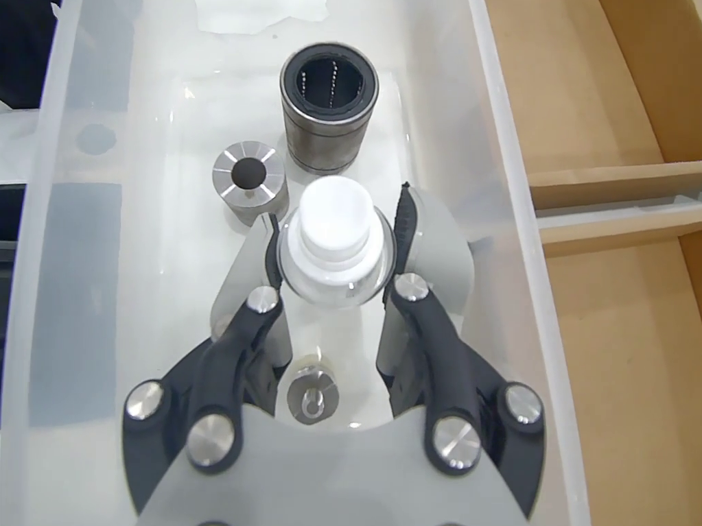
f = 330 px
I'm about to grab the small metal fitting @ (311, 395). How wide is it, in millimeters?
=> 24mm.
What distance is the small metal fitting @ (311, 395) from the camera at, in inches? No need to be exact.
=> 6in.
